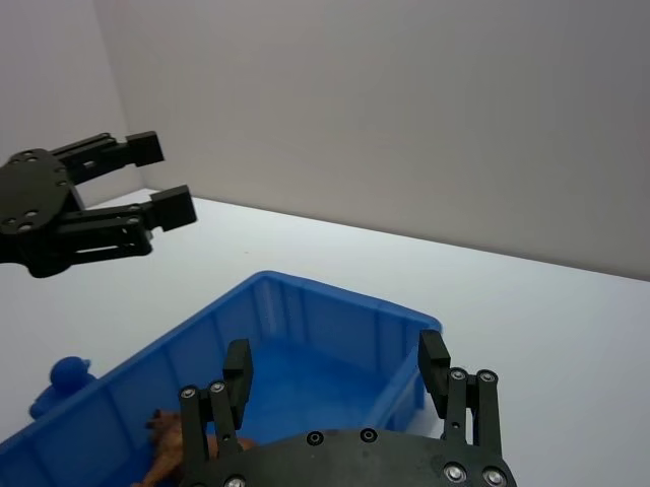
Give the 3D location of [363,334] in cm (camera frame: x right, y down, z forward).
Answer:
(3.3, 7.4, 33.0)

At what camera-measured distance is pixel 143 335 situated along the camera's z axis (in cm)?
42.6

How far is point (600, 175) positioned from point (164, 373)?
1.509ft

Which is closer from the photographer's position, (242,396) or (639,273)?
(242,396)

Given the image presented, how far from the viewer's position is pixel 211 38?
0.610m

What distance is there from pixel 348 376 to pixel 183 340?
13.9 cm

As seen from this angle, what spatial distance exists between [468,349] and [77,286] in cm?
49.0

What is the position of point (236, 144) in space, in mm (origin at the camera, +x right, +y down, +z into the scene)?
(-148, -170, 682)

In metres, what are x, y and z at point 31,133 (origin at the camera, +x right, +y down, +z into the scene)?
(-0.502, -0.191, 0.683)

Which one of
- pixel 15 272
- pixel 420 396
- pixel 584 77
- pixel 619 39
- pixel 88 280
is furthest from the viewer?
pixel 15 272

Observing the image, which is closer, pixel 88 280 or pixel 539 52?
pixel 539 52

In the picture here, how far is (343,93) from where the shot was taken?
53.4cm

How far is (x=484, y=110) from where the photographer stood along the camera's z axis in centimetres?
45.0

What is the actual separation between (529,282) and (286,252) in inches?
12.03

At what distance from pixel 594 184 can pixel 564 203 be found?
35 millimetres

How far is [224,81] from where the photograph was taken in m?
0.634

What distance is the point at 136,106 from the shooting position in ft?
2.562

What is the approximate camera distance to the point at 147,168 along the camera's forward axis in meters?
0.855

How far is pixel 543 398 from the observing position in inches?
12.08

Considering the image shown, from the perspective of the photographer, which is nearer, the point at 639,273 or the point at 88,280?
the point at 639,273

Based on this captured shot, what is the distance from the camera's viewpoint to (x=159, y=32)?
2.163ft

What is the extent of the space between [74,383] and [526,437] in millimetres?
350

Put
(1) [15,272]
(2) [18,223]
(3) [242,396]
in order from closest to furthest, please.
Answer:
(3) [242,396] < (2) [18,223] < (1) [15,272]
